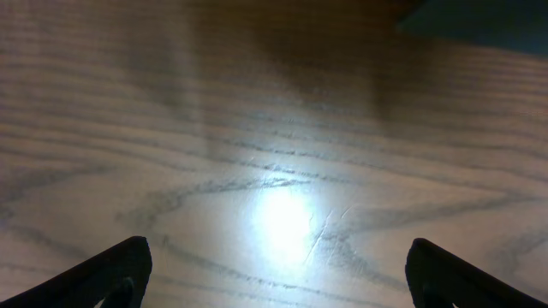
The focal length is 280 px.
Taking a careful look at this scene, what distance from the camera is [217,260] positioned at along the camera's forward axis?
16.5 cm

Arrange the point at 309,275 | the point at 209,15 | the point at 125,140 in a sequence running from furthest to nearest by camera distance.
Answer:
the point at 309,275
the point at 125,140
the point at 209,15

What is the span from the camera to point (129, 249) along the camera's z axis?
0.085 m

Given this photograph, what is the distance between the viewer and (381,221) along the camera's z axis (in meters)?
0.151

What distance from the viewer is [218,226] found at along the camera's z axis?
156 millimetres

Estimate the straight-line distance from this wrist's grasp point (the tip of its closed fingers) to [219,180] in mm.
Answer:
62

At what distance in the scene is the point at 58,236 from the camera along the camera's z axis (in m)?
0.164

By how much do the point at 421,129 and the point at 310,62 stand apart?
6.2 cm

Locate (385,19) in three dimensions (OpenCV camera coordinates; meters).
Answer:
(0.046, -0.057, 0.116)

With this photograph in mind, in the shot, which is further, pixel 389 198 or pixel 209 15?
pixel 389 198

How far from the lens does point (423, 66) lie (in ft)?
0.401

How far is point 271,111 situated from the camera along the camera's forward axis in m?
0.132

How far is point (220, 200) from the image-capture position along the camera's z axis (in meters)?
0.150

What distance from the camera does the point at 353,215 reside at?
150 millimetres

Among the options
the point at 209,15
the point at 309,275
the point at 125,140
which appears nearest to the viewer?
the point at 209,15

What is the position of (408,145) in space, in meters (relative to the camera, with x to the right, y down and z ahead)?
(0.064, -0.004, 0.135)

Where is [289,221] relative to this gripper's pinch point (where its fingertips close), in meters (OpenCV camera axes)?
(0.008, 0.003, 0.058)

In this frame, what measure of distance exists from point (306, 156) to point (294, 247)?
0.057 m

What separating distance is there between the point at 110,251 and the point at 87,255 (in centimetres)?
11.6

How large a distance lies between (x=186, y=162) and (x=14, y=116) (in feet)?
0.290

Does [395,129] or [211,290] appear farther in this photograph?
[211,290]

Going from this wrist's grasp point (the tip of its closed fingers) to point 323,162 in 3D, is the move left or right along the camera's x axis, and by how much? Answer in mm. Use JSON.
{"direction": "right", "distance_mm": 25}

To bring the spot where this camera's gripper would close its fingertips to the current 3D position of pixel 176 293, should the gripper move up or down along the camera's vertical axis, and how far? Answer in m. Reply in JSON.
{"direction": "down", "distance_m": 0.055}

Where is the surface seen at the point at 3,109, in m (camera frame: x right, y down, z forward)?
(-0.136, -0.023, 0.137)

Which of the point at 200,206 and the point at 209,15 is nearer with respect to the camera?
the point at 209,15

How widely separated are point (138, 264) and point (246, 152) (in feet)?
0.228

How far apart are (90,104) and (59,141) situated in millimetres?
29
